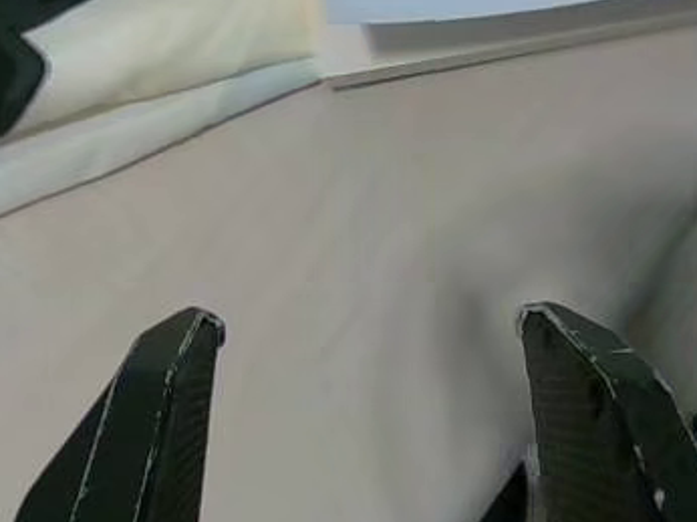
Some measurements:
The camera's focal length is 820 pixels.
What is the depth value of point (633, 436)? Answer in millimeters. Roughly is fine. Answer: Looks like 80 mm.
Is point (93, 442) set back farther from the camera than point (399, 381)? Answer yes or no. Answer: no
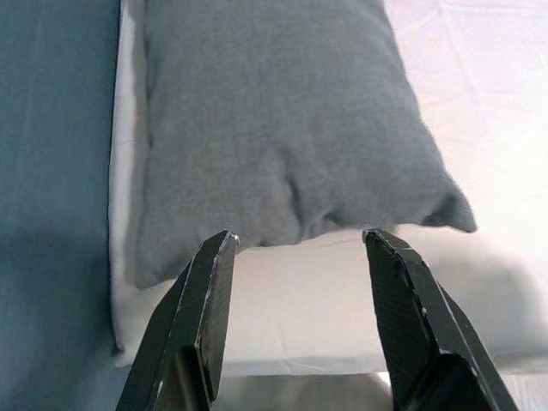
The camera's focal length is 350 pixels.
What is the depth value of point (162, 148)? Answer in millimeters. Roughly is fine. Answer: Looks like 285 mm.
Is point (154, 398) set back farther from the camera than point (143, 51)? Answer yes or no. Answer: no
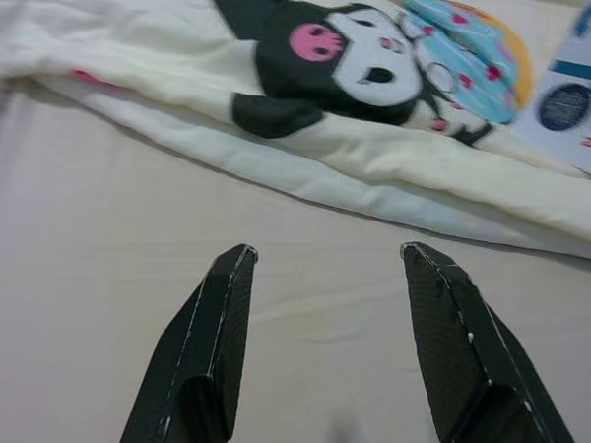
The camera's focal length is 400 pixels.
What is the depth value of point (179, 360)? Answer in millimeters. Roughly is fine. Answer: Looks like 70 mm.
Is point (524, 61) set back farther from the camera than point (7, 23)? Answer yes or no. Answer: no
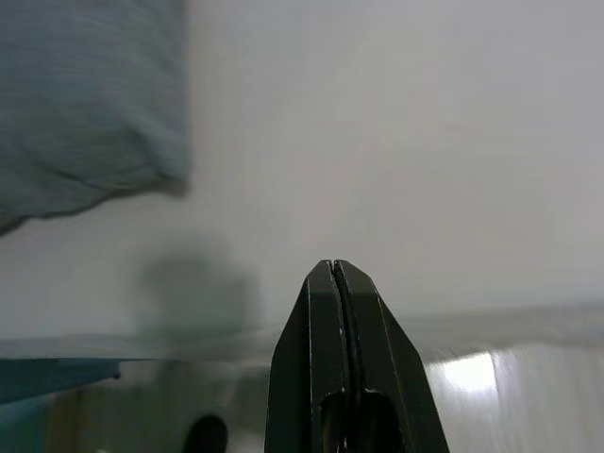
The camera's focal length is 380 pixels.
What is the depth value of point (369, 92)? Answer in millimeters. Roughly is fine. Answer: Looks like 348 mm.
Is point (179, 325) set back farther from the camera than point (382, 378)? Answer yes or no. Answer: yes
